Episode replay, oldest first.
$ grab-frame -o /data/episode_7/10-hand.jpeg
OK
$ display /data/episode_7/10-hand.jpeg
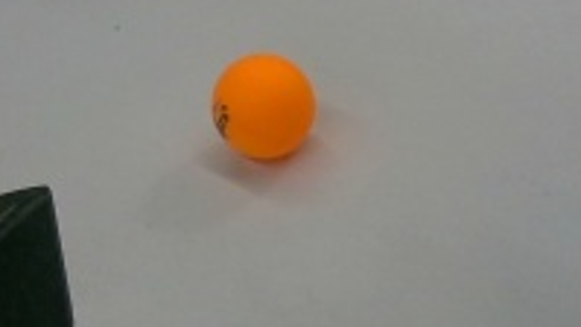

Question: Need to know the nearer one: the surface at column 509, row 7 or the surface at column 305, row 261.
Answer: the surface at column 305, row 261

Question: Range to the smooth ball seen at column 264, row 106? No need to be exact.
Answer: 9 inches

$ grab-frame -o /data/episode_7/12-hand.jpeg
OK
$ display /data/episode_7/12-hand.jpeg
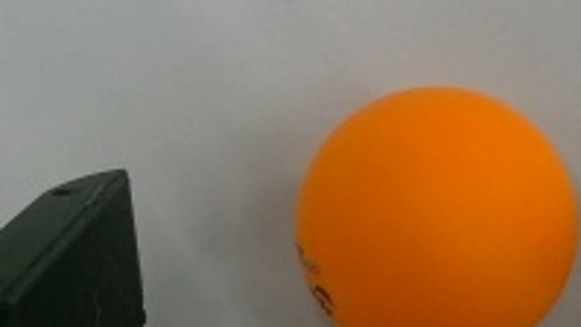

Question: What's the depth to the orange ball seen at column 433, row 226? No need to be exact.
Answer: 3 inches

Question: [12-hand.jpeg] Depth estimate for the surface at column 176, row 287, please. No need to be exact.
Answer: 5 inches

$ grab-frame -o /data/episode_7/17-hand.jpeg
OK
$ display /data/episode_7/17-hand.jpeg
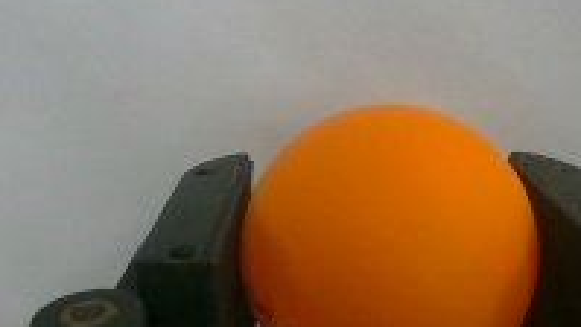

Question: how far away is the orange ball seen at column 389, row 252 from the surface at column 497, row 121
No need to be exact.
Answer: 2 inches

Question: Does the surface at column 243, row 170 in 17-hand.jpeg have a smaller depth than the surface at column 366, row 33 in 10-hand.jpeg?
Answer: yes

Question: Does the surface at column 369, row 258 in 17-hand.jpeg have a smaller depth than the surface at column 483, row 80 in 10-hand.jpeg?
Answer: yes

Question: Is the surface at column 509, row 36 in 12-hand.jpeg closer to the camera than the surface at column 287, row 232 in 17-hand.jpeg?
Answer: no

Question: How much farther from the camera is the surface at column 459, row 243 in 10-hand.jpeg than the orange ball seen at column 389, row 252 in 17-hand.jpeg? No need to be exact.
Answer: 5 inches

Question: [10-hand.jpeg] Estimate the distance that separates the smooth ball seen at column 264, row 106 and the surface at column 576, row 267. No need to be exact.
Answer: 5 inches

